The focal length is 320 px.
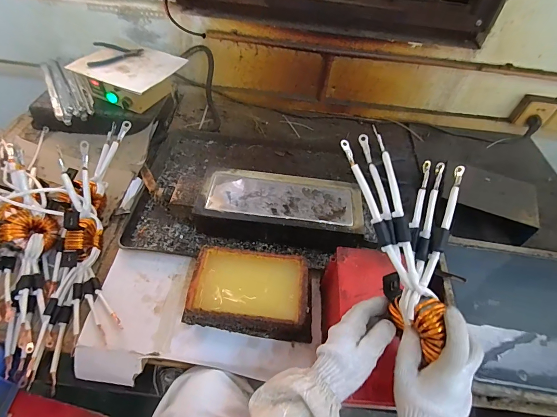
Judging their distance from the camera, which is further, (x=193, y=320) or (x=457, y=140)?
(x=457, y=140)

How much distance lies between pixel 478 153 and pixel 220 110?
0.808 meters

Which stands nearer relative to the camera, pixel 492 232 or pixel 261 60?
pixel 492 232

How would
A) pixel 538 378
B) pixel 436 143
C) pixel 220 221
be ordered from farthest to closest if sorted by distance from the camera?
pixel 436 143 > pixel 220 221 > pixel 538 378

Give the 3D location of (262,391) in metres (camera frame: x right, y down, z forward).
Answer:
(-0.020, 0.223, 0.396)

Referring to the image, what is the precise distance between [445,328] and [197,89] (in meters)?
0.970

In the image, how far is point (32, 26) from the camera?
96.2 cm

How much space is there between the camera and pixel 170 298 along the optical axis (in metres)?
0.607

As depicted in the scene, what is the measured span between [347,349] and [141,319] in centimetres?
37.4

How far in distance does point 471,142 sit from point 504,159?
0.104 meters

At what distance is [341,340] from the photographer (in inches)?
16.02

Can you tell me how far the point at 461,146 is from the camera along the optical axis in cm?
101.1

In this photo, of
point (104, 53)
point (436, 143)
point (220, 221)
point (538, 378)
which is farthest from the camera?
point (436, 143)

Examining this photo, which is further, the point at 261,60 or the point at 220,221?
the point at 261,60

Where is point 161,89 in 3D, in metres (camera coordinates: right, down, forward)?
(-0.333, -0.339, 0.929)

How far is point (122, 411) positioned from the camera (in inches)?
45.63

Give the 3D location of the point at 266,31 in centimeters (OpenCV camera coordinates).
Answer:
(-3.5, -50.0, 91.9)

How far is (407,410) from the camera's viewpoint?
0.375 m

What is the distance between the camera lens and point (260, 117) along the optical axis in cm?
101.3

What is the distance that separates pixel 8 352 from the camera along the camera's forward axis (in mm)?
547

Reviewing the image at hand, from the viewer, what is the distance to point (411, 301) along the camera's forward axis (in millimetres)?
398

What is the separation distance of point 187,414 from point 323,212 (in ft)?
1.356

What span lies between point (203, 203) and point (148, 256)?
15.4 cm
